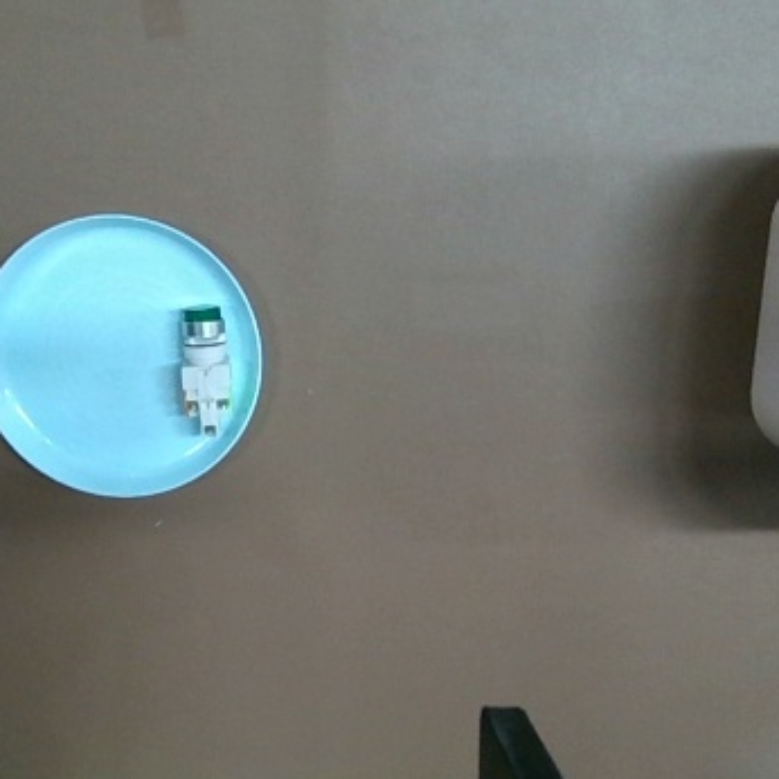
<question>For alignment with the light blue plate at [77, 325], how should the TCP move across and up or down in its own frame? A rough figure will do.</question>
<answer>0.12 m left; 0.08 m up.</answer>
<question>How much more forward travel do the fingers need to be level with the light blue plate at [77, 325]? A rough figure will do.</question>
<answer>0.41 m.</answer>
